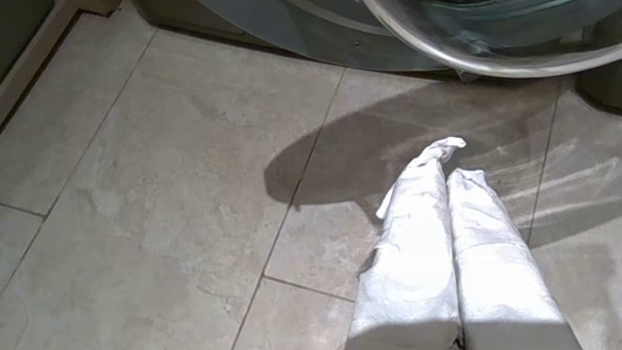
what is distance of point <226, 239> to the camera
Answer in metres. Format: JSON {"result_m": 0.832}
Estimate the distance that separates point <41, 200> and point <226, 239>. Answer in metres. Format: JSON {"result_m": 0.289}
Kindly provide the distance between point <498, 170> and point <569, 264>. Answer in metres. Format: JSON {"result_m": 0.168}
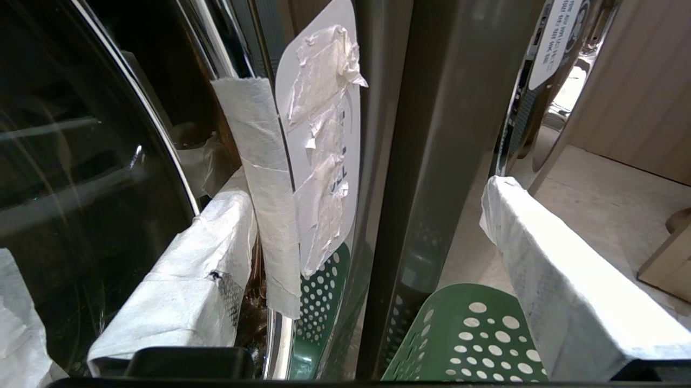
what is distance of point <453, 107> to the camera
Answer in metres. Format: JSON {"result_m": 0.256}
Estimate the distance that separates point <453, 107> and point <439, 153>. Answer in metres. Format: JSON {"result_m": 0.041}
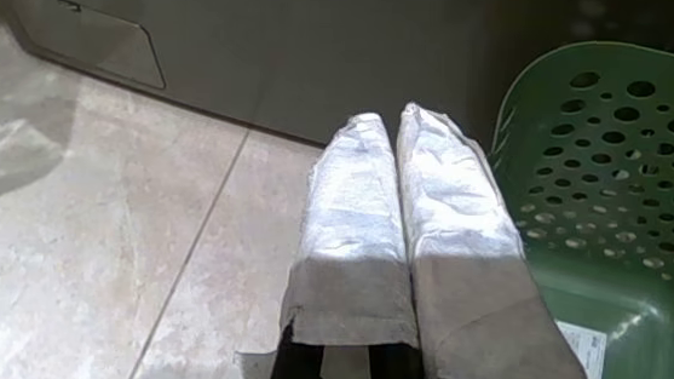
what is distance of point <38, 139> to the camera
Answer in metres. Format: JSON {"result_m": 0.825}
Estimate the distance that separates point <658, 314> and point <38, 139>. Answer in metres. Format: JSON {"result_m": 0.653}
